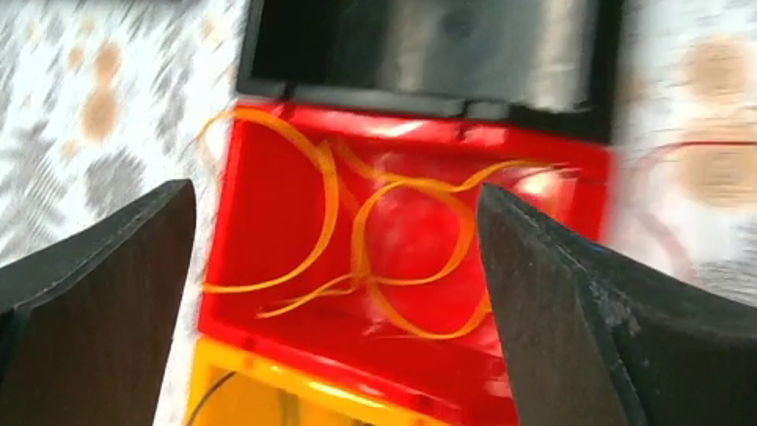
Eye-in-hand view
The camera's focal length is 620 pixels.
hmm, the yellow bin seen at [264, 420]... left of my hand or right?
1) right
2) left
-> 2
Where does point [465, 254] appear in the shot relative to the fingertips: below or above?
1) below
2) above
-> 1
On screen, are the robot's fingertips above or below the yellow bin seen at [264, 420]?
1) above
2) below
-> 1
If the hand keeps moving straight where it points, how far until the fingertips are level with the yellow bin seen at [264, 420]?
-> 0.8cm
